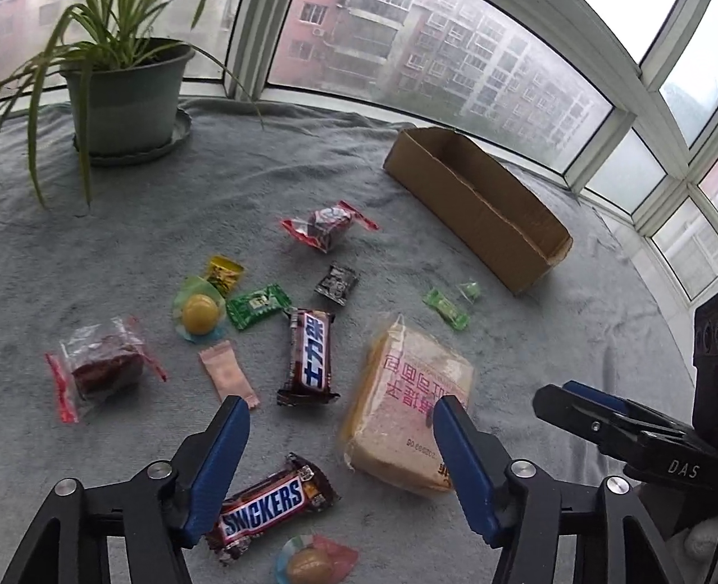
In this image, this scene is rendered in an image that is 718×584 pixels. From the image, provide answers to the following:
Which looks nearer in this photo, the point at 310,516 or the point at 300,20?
the point at 310,516

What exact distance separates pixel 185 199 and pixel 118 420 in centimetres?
20.8

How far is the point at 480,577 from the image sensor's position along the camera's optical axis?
0.173m

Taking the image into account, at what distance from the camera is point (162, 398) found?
180mm

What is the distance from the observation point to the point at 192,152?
0.334 metres

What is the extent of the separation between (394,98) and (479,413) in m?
0.537

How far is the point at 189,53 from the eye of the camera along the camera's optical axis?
253 mm

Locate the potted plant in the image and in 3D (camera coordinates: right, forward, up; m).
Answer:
[123,84], at (-0.205, 0.213, 0.190)

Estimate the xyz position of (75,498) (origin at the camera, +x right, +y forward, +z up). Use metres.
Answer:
(-0.064, 0.047, -0.046)

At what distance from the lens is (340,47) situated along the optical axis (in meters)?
0.448

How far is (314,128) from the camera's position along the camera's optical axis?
0.456 meters

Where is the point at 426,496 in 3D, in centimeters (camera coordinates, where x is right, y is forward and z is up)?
(4.4, 18.8, -12.7)

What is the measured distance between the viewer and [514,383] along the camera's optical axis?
29.8cm

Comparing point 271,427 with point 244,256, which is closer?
point 271,427

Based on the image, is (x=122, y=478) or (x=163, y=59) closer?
(x=122, y=478)

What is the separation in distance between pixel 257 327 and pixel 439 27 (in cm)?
55.8

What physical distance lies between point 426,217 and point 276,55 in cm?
34.0

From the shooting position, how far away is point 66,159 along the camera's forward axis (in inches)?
10.25
